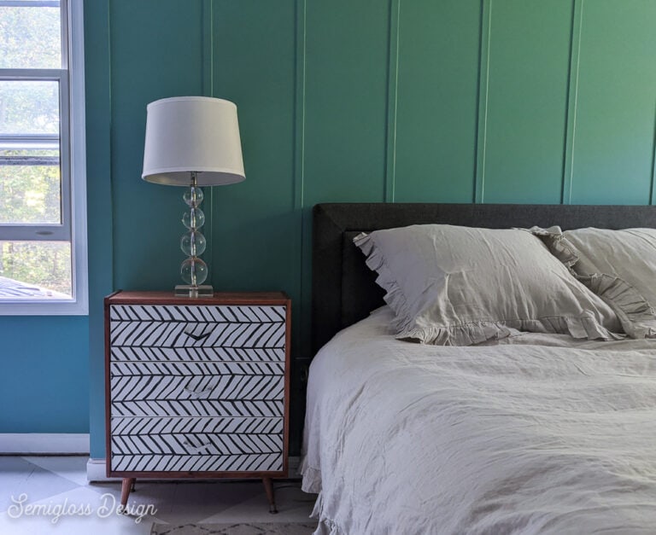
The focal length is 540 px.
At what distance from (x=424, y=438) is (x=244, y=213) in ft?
5.06

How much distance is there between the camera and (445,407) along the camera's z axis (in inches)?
41.5

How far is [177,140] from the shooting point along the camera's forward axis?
1.95 metres

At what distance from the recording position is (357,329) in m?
1.93

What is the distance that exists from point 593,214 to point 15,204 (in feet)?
8.79

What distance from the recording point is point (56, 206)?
2637mm

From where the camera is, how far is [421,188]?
2400 millimetres

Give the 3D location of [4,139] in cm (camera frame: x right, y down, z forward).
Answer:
(-155, -61, 261)

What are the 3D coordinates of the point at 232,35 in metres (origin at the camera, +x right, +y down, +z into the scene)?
(-0.40, -0.98, 2.29)

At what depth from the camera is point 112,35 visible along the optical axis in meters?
2.24

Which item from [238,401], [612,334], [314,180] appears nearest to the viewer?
[612,334]

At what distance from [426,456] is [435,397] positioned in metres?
0.18

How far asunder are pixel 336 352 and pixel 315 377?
0.20 m

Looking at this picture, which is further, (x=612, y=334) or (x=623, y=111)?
(x=623, y=111)

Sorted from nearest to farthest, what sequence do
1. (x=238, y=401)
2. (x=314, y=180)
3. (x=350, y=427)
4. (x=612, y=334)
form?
(x=350, y=427) < (x=612, y=334) < (x=238, y=401) < (x=314, y=180)

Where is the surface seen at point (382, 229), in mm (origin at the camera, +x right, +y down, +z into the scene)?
(219, -152, 2199)

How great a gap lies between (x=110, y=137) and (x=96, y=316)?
2.46 feet

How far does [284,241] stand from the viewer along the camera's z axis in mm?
2357

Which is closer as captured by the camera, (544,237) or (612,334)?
(612,334)

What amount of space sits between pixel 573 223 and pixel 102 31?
2131 millimetres

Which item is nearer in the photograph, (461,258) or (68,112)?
(461,258)

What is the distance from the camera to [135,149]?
2.29m

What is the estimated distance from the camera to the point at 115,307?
1936mm
